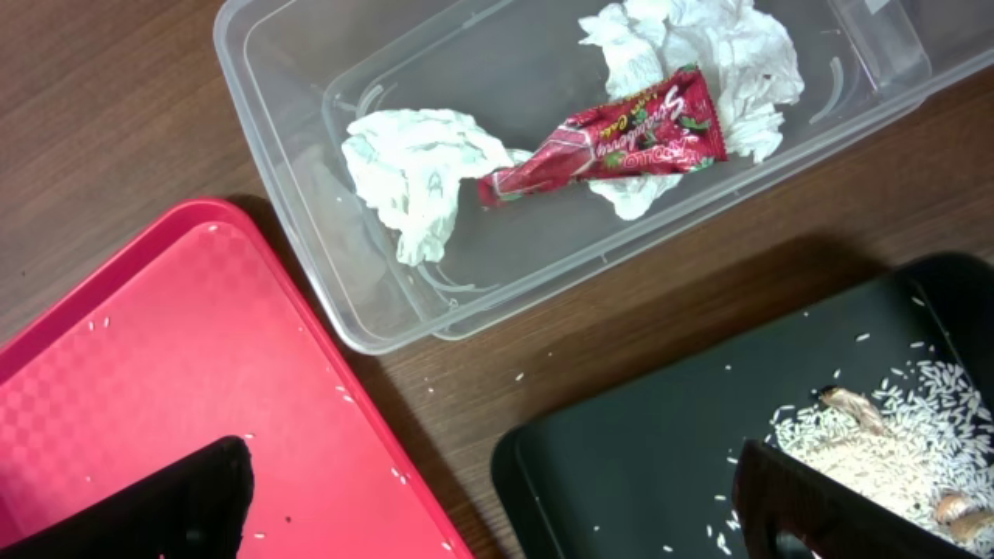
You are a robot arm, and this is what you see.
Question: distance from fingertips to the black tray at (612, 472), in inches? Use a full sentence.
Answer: The black tray at (612, 472) lies roughly 9.1 inches from the fingertips.

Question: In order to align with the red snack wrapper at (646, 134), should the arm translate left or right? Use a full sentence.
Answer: In the photo, the red snack wrapper at (646, 134) is found to the right of the gripper.

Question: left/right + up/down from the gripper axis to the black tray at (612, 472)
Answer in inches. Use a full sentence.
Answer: The sideways and vertical offset from the gripper's axis to the black tray at (612, 472) is 2.8 inches to the right and 6.2 inches down.

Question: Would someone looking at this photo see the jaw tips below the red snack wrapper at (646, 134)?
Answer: Yes.

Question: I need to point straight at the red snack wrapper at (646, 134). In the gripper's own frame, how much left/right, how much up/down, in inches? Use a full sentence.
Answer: The alignment correction needed for the red snack wrapper at (646, 134) in the end effector's frame is 3.2 inches to the right and 1.1 inches up.

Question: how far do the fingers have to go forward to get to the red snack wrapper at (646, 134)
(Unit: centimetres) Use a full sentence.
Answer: Ignoring sideways offset, the red snack wrapper at (646, 134) is ahead of the fingertips along the tool axis by 20.7 centimetres.

